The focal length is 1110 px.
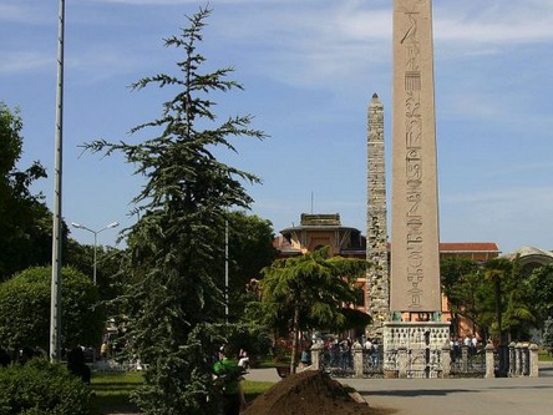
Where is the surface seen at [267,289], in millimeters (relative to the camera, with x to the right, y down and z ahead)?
(-353, 3127, 42407)

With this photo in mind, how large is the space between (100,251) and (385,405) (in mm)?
50352

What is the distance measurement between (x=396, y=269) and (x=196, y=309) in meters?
22.0

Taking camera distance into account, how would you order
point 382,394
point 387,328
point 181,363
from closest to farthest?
1. point 181,363
2. point 382,394
3. point 387,328

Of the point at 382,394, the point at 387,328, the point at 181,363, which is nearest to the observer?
the point at 181,363

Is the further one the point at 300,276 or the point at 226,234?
the point at 300,276

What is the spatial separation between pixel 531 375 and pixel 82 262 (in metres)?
38.5

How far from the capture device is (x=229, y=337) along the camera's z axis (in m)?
13.4

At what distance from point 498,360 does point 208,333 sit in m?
30.0

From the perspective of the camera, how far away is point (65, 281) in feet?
92.9

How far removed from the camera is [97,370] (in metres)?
55.1

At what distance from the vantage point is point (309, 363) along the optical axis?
43.6m

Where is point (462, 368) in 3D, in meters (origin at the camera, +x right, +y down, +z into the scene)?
(6.83, 5.89, 40.65)

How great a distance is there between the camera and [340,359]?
42.4 metres

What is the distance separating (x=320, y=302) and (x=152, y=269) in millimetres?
29980

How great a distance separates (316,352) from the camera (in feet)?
133

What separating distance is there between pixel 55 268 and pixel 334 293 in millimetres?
26946

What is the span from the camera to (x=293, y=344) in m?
39.0

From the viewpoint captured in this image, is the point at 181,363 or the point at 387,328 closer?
the point at 181,363

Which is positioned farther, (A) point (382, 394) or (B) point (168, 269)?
(A) point (382, 394)

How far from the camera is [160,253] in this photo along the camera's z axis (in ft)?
44.0

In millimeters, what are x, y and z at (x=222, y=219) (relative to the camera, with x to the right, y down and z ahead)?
(-652, 150, 13443)

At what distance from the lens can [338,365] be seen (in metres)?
42.4
